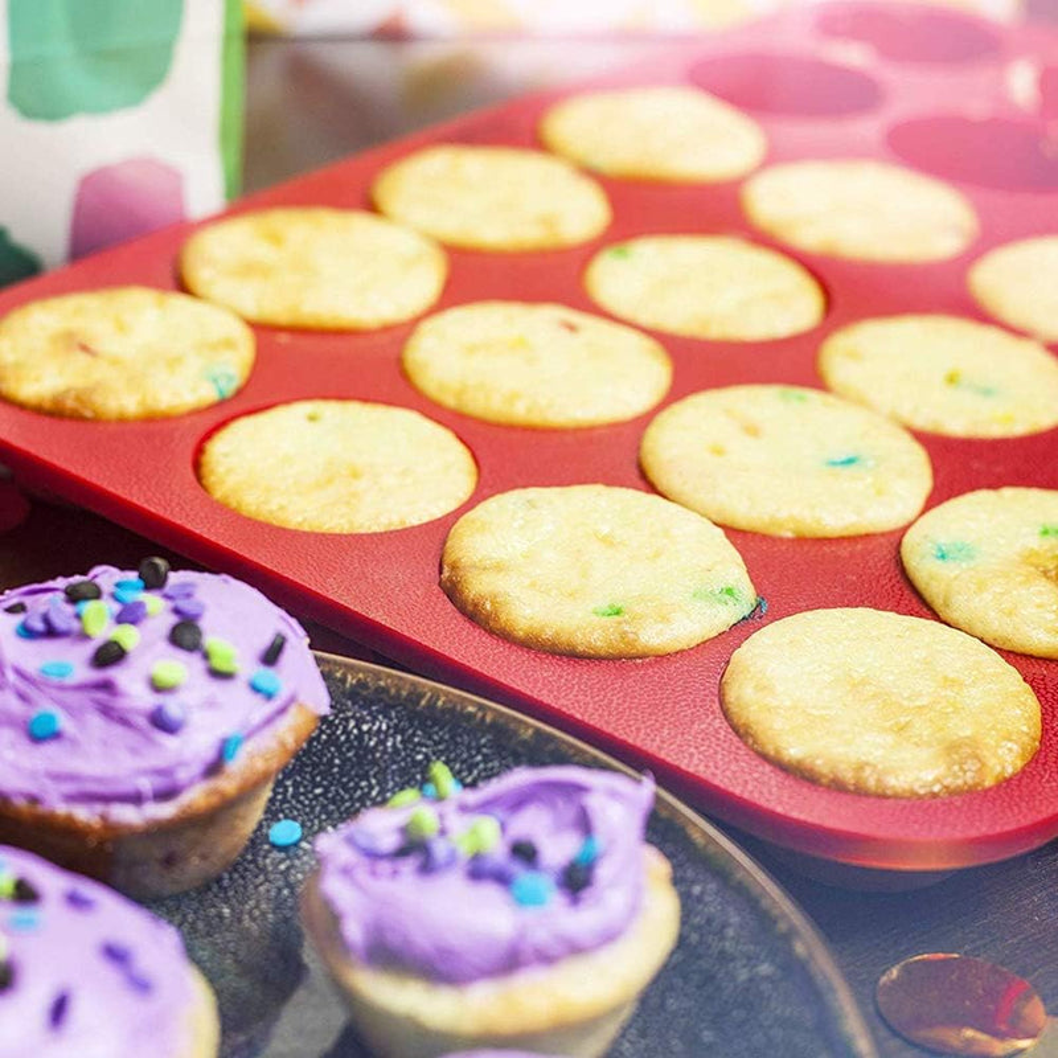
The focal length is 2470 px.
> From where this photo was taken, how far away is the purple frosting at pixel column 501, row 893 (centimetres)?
Around 30.4 cm.
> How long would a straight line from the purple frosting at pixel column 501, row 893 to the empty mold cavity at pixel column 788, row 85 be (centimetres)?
Around 37.1 cm.
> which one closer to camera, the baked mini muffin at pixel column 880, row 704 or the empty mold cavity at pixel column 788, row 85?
The baked mini muffin.
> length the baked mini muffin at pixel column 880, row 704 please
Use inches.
Around 1.9 in.
